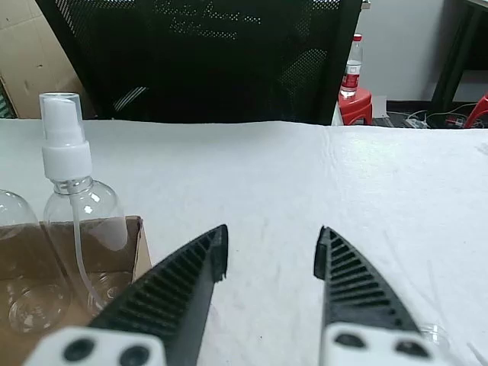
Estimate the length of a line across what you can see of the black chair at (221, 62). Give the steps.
Physical span ≈ 45.6 cm
Opposite edges: (71, 62), (346, 62)
Span in pixels = 346 - 71 = 275 px
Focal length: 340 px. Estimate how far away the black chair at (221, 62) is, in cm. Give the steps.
Distance from the camera = focal length · physical span / span in pixels = 340 · 45.6 / 275 = 56.4 cm
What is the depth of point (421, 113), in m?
1.95
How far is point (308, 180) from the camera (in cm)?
35.9
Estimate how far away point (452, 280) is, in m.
0.26
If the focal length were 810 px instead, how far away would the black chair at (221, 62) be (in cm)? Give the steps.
Distance from the camera = focal length · physical span / span in pixels = 810 · 45.6 / 275 = 134.3 cm
